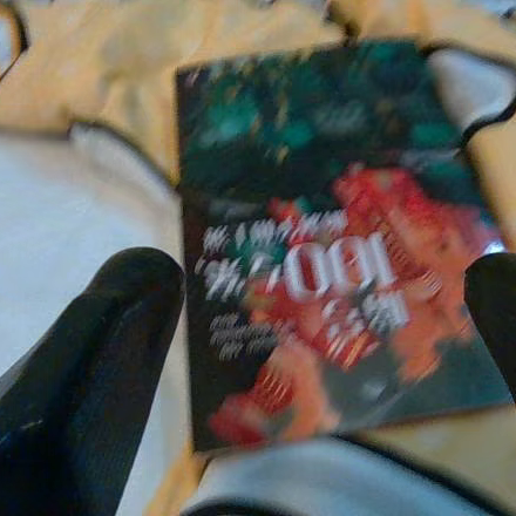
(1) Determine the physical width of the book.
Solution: 0.14 m
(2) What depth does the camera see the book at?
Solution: 0.22 m
